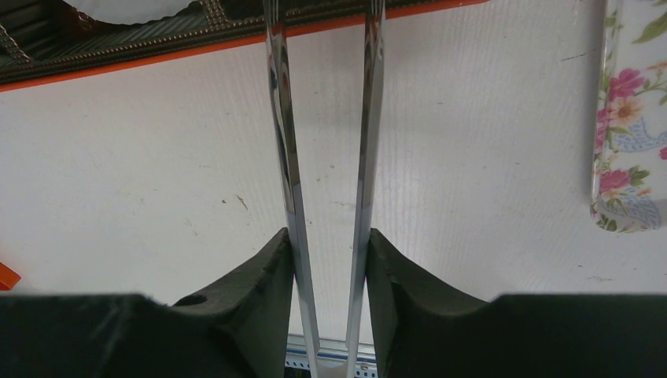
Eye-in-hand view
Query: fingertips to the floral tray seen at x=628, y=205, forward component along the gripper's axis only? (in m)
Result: About 0.047m, forward only.
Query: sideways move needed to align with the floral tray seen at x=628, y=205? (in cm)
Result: Looks like 18.7cm to the right.
